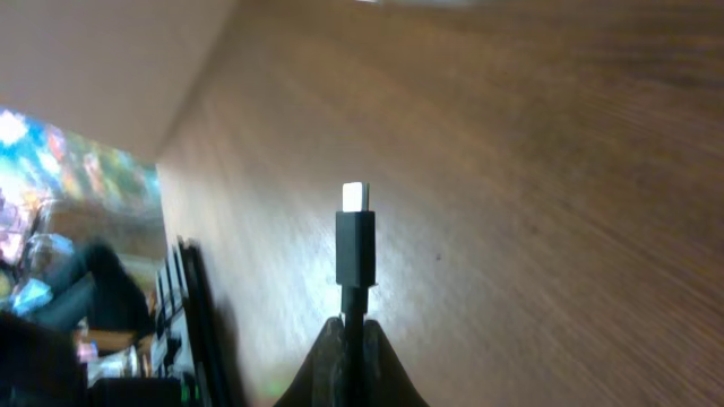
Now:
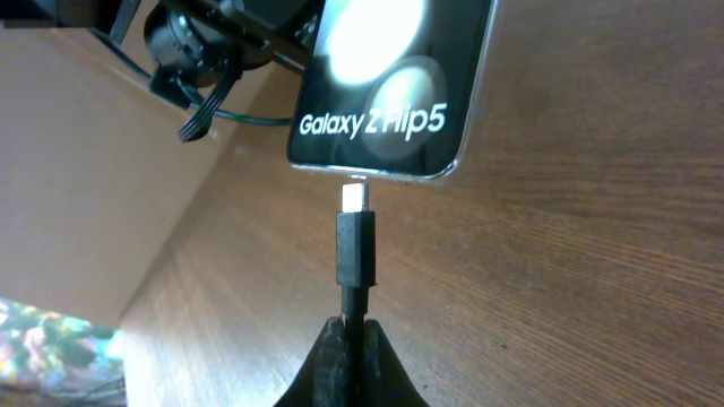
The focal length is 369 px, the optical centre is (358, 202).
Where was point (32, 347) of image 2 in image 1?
[90, 170]
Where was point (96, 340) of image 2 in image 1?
[143, 171]
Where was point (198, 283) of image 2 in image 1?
[224, 129]
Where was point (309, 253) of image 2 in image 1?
[334, 111]
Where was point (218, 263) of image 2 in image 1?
[243, 112]
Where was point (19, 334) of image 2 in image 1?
[77, 157]
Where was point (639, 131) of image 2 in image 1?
out of view
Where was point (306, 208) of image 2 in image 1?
[335, 59]
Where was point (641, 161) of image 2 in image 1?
out of view
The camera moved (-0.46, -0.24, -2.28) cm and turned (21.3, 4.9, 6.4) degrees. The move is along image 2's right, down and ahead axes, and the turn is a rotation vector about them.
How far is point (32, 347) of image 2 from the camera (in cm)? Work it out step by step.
Same point in image 1: (90, 170)
Lens distortion: small
With the camera's turn undone = (90, 170) rotated by (-21.3, -4.9, -6.4) degrees = (27, 350)
Parallax in x = 27 - 32 = -5 px, too small to triangulate
Estimated depth ≈ 157.1 cm
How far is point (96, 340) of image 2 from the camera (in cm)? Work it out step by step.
Same point in image 1: (143, 171)
Lens distortion: small
With the camera's turn undone = (143, 171) rotated by (-21.3, -4.9, -6.4) degrees = (91, 343)
Parallax in x = 91 - 96 = -5 px, too small to triangulate
Estimated depth ≈ 173.1 cm
